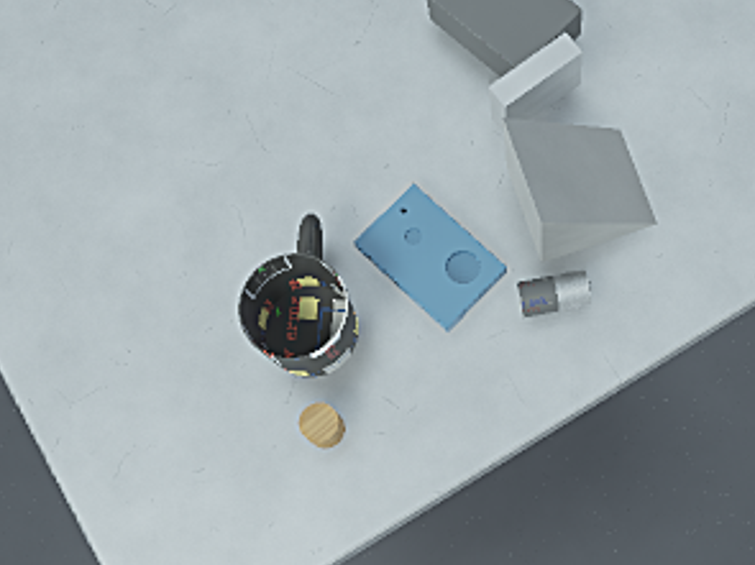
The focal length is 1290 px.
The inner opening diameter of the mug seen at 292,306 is 2.8 inches.
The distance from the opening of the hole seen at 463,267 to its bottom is 0.3 inches.
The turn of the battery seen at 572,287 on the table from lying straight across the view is 9 deg.
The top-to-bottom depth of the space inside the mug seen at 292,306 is 2.7 inches.
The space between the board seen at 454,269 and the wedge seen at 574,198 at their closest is 1.0 inches.
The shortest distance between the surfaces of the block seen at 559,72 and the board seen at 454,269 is 3.0 inches.
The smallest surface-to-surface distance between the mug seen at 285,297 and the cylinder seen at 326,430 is 0.9 inches.
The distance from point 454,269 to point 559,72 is 6.3 inches.
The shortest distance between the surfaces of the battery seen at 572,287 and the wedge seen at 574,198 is 0.6 inches.
